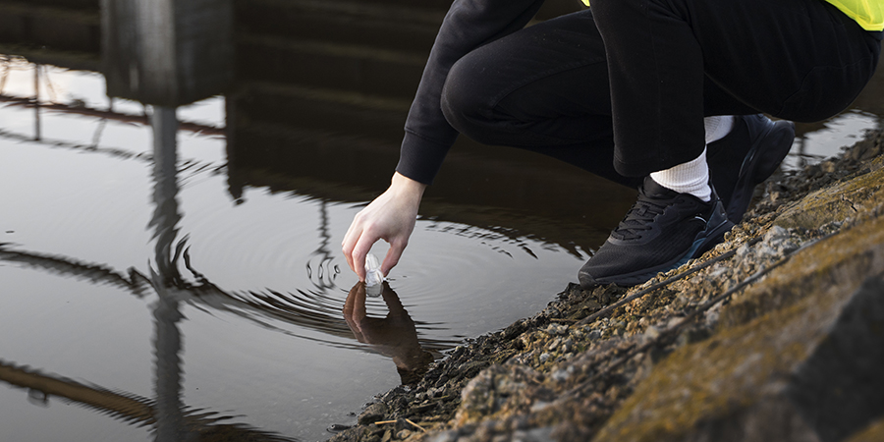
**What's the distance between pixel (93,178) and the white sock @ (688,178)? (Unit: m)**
1.33 metres

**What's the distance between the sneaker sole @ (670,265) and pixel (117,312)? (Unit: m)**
0.96 metres

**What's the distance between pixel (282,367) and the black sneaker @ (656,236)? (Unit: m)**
0.67 metres

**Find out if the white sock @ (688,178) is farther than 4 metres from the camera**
nope

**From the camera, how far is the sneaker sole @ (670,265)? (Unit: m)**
1.79 metres

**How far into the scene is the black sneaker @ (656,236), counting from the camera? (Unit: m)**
1.80 metres

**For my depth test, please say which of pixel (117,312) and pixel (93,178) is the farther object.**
pixel (93,178)

